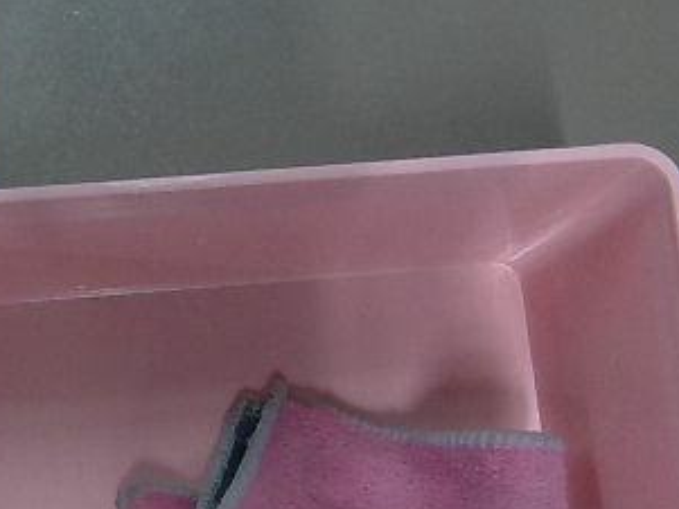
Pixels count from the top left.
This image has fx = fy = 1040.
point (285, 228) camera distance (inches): 12.7
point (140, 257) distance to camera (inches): 13.2
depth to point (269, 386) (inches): 14.4
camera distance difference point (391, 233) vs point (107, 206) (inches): 2.3
